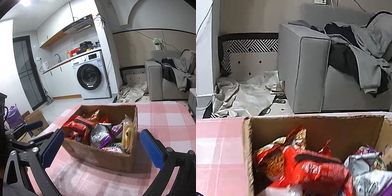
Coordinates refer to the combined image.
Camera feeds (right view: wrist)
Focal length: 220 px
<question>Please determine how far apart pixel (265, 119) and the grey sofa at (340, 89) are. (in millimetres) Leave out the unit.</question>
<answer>1246</answer>
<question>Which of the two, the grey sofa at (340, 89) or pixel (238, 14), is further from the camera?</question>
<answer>pixel (238, 14)</answer>
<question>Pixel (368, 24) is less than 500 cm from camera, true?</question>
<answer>Yes</answer>
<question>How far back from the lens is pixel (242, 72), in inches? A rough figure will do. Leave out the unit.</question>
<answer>87</answer>
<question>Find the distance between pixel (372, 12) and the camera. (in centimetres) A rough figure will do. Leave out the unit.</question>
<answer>235</answer>
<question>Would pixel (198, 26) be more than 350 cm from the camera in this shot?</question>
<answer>No</answer>
